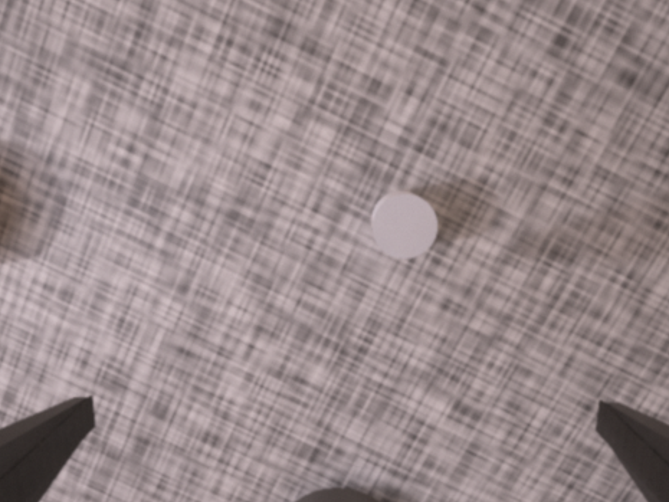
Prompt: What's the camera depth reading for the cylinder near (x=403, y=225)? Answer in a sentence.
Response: The depth is 16.0 cm.

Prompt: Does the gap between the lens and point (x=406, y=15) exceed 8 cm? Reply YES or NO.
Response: YES

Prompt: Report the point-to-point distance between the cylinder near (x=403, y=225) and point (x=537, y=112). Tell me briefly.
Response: roughly 6.7 cm

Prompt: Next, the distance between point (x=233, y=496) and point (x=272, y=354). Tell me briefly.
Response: Close to 6.9 cm.

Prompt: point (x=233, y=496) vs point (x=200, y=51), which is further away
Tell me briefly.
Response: Point (x=233, y=496), I'd say.

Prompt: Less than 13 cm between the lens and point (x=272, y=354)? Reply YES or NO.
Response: NO

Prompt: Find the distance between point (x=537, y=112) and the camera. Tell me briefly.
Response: Roughly 17.2 cm from the viewpoint.

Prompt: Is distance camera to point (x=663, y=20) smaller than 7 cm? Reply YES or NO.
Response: NO

